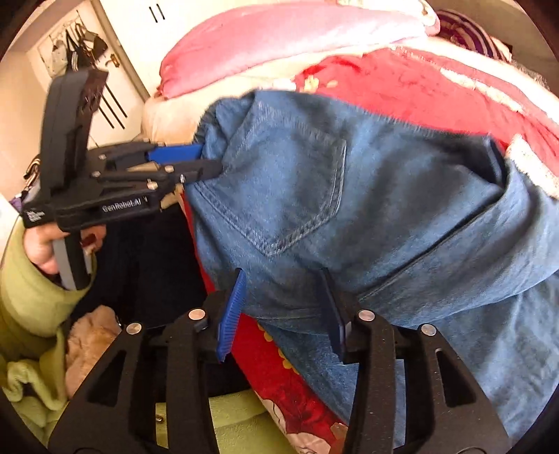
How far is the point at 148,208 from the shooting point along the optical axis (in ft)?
0.406

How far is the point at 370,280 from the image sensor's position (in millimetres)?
107

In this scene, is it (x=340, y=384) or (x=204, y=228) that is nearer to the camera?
(x=340, y=384)

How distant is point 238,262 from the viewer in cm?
14.0

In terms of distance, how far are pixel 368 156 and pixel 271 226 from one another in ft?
0.286

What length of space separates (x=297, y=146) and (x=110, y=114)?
275.4 centimetres

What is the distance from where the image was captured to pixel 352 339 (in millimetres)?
67

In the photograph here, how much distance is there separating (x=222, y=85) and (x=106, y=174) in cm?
47.1

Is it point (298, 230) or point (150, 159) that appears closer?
point (298, 230)

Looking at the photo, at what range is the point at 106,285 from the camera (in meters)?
0.199

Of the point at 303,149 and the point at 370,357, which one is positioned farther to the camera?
the point at 303,149

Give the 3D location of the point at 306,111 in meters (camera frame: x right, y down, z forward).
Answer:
(0.025, -0.100, 0.173)

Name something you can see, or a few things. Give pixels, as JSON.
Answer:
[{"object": "light green fleece sleeve", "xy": [31, 307]}]

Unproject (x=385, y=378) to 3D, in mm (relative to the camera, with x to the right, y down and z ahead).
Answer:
(30, 44, 44)

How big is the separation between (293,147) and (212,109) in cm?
10.3

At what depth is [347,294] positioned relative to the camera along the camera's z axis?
0.091 metres

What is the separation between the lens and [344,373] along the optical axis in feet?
0.290

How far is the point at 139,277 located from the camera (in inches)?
8.40
